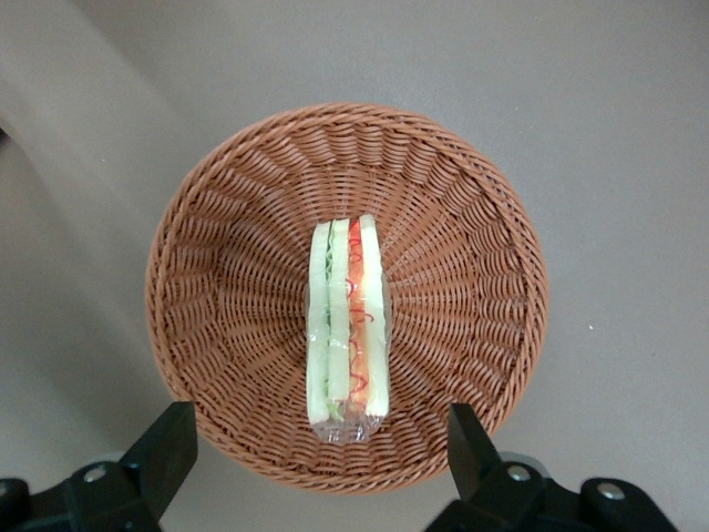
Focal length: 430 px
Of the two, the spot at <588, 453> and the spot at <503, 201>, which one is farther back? spot at <588, 453>
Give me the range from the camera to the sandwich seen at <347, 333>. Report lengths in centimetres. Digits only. 26.7
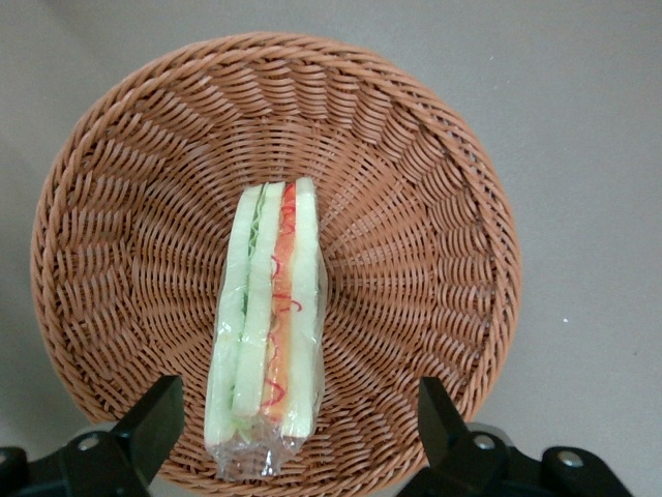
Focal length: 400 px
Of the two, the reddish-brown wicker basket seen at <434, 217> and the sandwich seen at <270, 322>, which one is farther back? reddish-brown wicker basket
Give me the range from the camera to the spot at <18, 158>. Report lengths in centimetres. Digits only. 28.0
